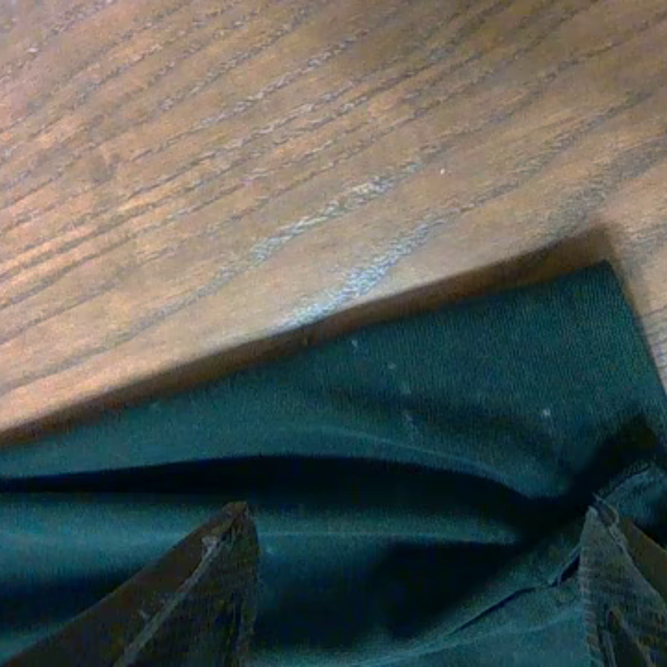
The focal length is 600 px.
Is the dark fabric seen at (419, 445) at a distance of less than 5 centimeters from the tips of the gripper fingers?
No
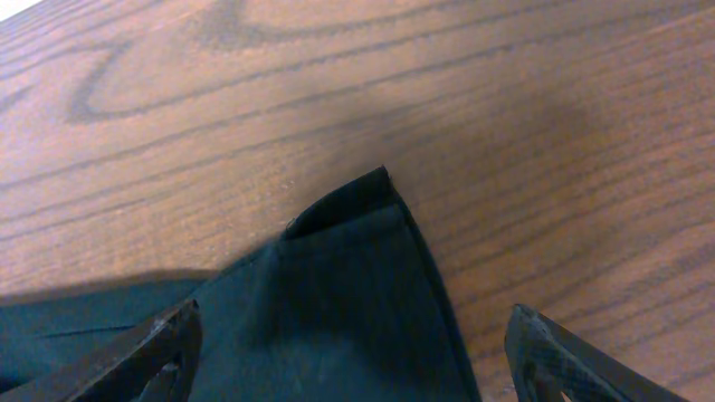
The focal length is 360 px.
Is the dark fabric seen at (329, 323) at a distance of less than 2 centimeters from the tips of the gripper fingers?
No
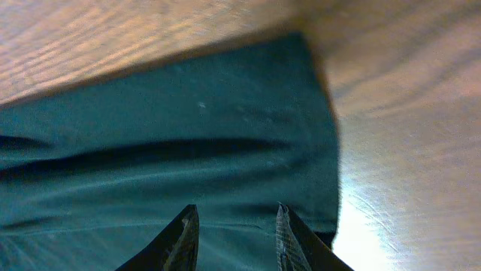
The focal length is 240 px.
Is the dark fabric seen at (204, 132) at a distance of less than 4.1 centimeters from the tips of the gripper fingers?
No
